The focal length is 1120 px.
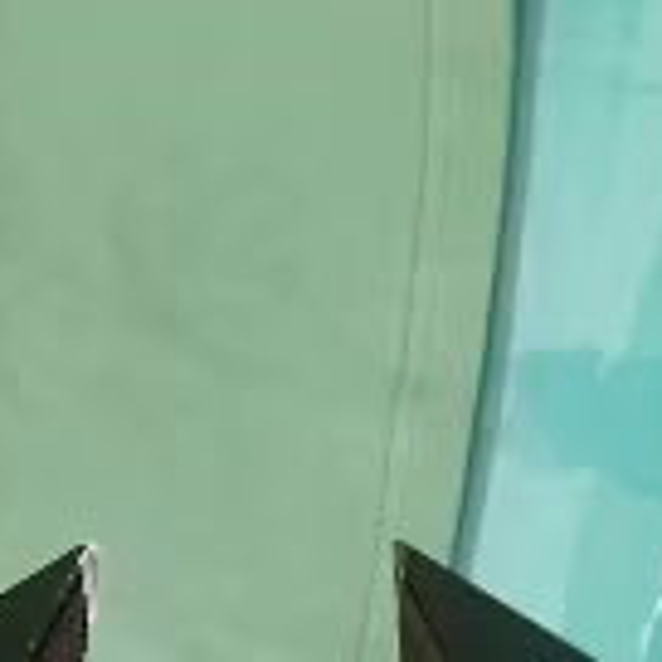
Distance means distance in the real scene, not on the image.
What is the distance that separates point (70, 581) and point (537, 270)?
214 millimetres

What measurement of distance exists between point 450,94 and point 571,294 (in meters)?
0.067

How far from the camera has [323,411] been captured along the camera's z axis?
1.151ft

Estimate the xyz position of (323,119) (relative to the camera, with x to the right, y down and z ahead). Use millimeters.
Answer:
(-3, -63, 342)

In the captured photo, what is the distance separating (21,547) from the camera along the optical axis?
14.93 inches

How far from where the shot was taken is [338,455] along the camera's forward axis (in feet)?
1.150

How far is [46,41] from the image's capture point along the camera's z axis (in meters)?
0.361

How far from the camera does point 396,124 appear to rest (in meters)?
0.337

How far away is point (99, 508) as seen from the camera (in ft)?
1.219

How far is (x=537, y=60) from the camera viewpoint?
32.7 centimetres

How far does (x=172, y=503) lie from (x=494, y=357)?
4.52 inches

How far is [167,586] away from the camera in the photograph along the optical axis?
369 mm

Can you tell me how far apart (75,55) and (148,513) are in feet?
0.499

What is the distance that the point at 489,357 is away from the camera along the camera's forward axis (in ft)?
1.106

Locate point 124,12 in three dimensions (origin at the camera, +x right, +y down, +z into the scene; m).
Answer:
(-0.065, -0.101, 0.355)

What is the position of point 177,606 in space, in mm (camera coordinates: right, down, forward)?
(-51, 93, 368)

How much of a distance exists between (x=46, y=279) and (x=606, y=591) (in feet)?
0.659

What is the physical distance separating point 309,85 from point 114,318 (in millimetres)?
97
